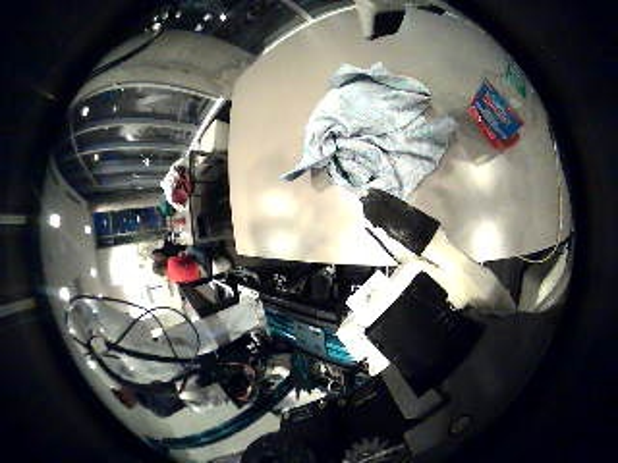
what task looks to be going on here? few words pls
Probably folding or handling a cloth
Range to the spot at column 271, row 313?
38.7 cm
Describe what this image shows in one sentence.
A fisheye view of a pale table with a crumpled light blue-grey cloth and a red and blue package on it, a black and white robot arm at the table's edge, and a cluttered room with cables beyond.
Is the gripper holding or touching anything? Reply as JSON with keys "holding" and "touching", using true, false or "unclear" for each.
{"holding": "unclear", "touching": "unclear"}
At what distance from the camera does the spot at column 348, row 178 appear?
25.9 cm
